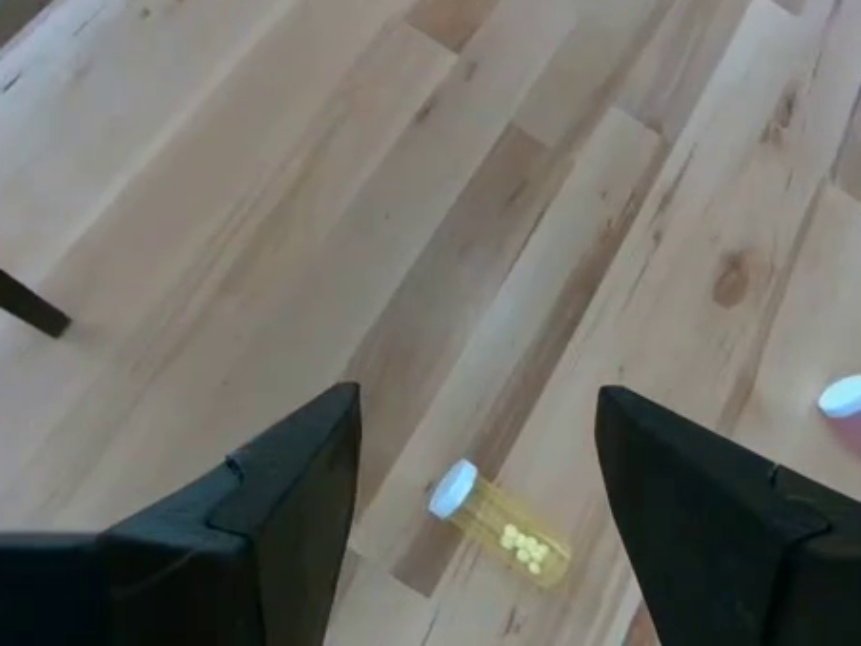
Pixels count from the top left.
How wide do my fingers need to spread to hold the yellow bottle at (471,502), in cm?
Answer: 2.3
